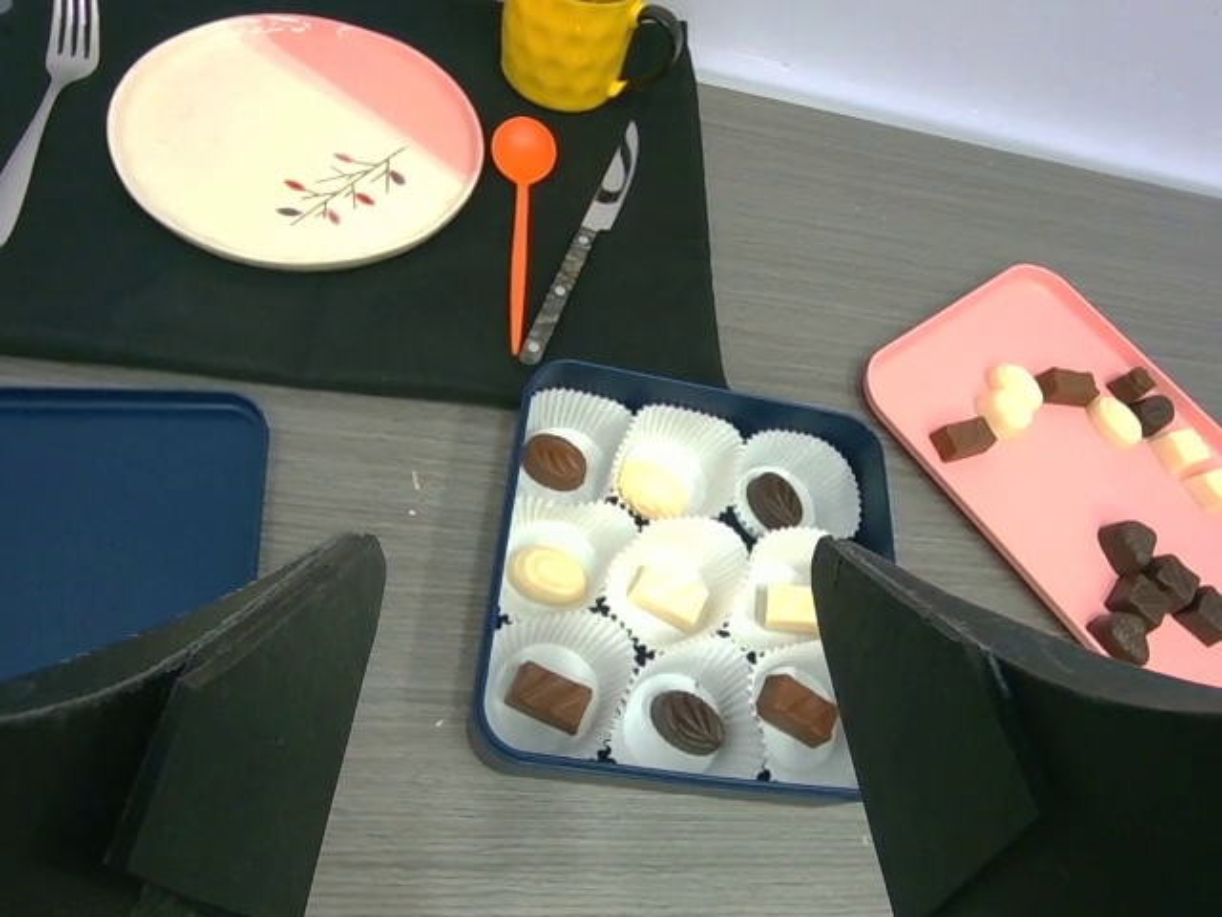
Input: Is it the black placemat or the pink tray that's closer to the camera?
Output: Closer: the black placemat
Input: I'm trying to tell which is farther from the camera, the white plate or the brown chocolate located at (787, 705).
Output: The white plate, it's more distant.
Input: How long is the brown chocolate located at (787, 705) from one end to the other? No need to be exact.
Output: Somewhere around 0.04 m.
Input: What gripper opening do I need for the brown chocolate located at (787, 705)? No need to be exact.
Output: 0.02 m or so.
